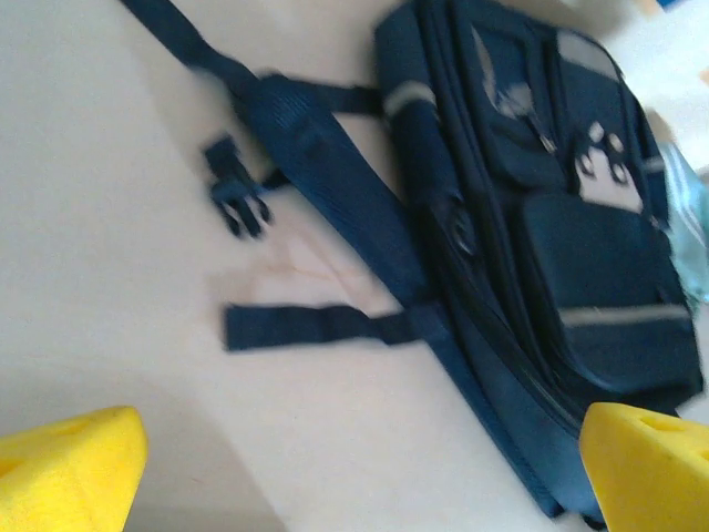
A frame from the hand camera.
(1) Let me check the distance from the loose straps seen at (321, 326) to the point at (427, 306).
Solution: Around 74 mm
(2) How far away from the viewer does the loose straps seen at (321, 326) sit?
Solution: Around 255 mm
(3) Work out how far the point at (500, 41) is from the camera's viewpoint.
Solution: Around 376 mm
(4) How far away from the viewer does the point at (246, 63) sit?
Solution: Around 280 mm
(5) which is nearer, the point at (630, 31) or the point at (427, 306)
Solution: The point at (427, 306)
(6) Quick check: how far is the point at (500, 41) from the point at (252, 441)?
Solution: Around 370 mm
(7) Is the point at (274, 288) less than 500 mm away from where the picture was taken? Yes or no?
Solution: Yes
